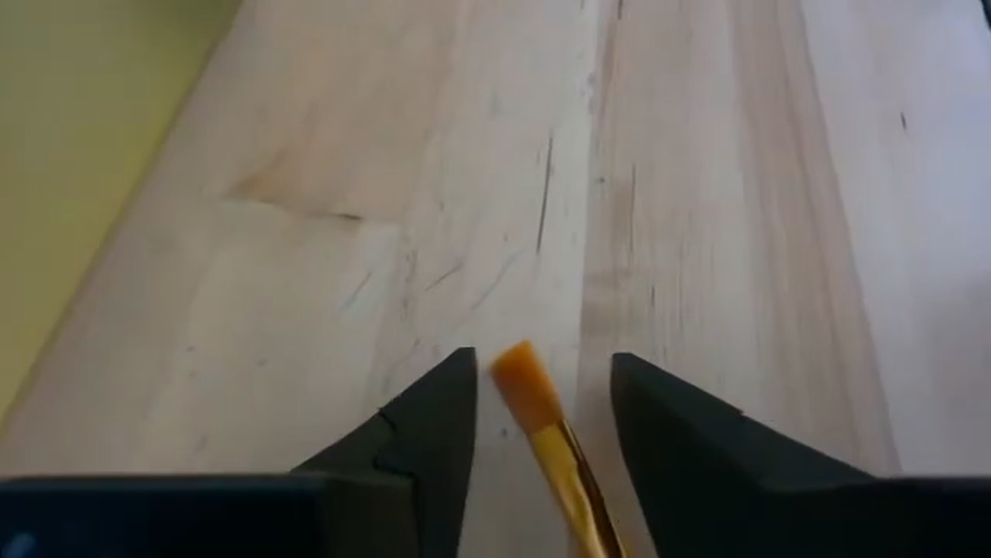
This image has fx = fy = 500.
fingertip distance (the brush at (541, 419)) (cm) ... 1
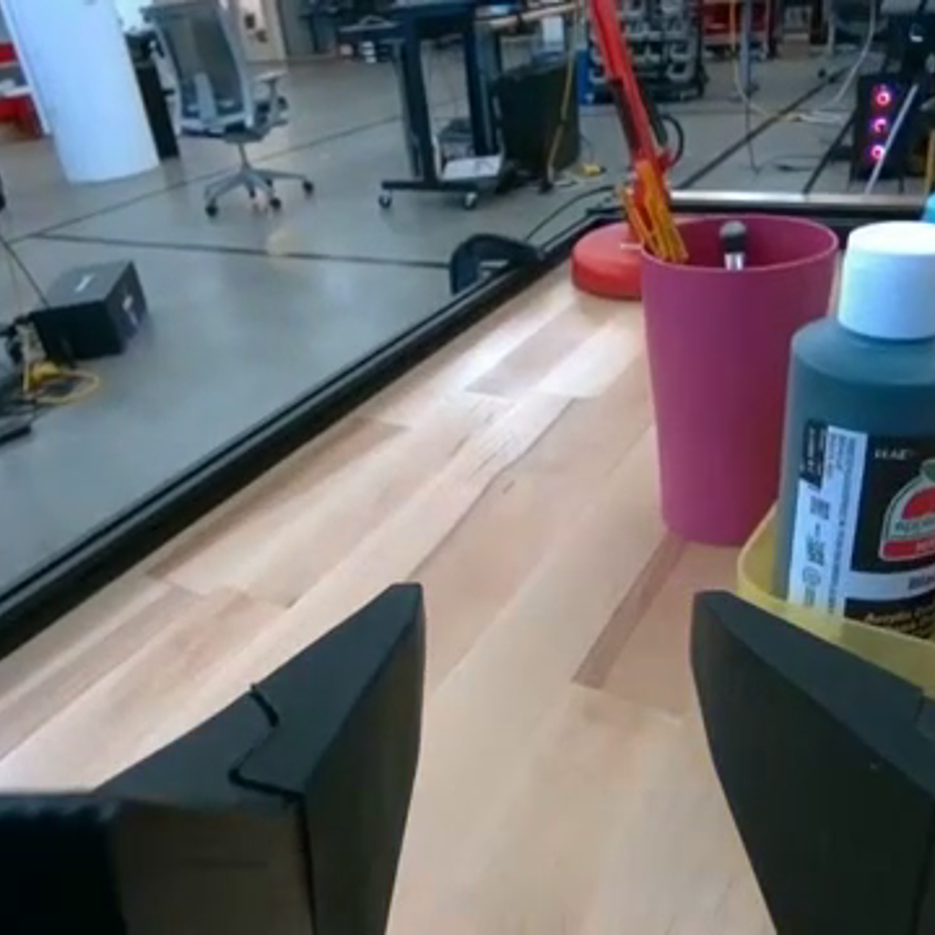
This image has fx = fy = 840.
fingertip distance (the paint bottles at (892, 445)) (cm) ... 14
